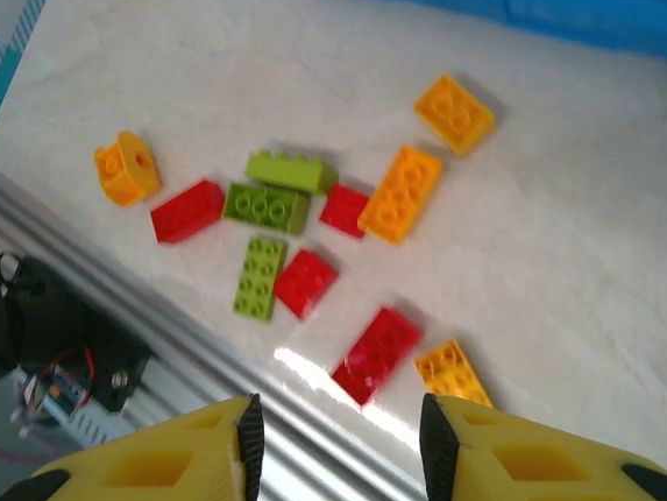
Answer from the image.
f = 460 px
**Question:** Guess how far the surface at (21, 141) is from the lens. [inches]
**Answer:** 20.2in from the camera.

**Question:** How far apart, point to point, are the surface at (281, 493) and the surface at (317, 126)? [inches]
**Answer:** Around 11.2in.

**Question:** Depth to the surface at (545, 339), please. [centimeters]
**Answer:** Around 28.4cm.

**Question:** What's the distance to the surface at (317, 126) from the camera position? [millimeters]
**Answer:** 365mm or so.

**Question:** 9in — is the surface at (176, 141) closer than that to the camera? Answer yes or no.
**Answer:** No

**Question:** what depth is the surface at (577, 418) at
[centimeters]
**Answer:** It's about 27.3cm away.

